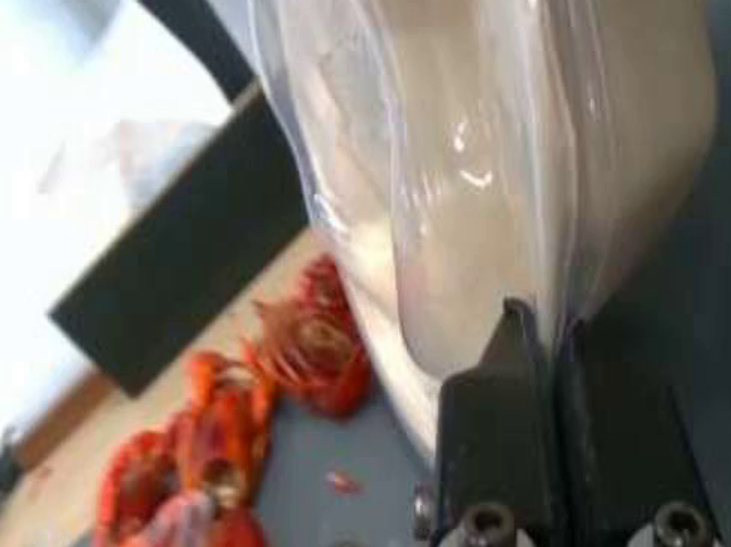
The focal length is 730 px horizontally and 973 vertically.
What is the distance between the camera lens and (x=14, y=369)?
0.715 metres

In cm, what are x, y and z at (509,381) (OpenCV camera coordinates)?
(2.4, 1.3, 11.7)

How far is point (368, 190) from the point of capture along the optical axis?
0.578ft

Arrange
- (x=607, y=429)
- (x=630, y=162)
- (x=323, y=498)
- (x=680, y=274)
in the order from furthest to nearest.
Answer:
(x=323, y=498), (x=680, y=274), (x=630, y=162), (x=607, y=429)

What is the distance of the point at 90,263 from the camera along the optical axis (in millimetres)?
552

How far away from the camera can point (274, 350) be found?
1.130 ft

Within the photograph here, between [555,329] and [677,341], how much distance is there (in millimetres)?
90

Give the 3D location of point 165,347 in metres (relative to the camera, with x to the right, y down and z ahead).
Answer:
(-0.147, 0.042, 0.568)

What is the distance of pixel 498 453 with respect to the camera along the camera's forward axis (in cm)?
10.4

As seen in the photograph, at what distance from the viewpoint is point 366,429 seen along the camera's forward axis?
29.4 cm

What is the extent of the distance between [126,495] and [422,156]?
10.48 inches

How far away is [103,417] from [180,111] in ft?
0.586

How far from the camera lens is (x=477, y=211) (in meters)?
0.149

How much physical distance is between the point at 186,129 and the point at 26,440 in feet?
0.796

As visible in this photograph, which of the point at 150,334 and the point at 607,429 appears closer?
the point at 607,429

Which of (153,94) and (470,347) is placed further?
(153,94)

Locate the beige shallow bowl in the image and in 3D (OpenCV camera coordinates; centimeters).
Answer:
(480, 70), at (2.4, -3.1, 14.5)

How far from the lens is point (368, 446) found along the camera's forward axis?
11.25 inches
